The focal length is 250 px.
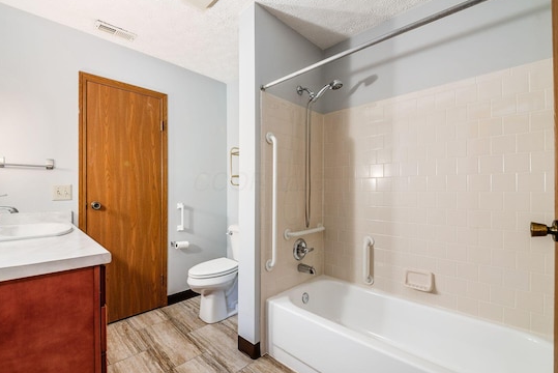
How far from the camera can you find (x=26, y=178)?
5.18 feet

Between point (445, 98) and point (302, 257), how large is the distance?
1.44 metres

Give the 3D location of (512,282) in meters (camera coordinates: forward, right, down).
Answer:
(1.47, 1.26, 0.52)

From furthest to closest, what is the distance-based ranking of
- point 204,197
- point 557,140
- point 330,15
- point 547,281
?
point 204,197 → point 330,15 → point 547,281 → point 557,140

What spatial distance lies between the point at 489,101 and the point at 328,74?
1131mm

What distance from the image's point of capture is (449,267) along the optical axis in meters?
1.65

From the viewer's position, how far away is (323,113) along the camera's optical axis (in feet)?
7.23

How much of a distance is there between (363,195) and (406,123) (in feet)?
1.92

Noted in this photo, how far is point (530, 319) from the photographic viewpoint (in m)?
1.42

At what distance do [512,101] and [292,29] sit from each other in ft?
4.88

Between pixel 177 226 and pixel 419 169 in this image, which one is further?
pixel 177 226

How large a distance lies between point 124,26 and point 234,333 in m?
2.53

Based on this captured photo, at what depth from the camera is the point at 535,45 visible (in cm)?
139

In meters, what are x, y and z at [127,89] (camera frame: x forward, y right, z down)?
(2.04, -1.34, -0.86)

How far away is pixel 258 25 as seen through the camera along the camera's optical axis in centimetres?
163

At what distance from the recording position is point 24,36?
5.12 ft

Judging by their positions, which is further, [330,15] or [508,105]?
[330,15]

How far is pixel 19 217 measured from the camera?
1546mm

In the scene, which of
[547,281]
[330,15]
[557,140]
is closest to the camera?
[557,140]

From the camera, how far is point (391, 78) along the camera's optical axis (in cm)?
184

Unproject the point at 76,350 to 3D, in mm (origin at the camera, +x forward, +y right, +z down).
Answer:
(912, -799, 641)

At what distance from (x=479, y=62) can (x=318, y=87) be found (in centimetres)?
106

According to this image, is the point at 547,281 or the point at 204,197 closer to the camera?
the point at 547,281
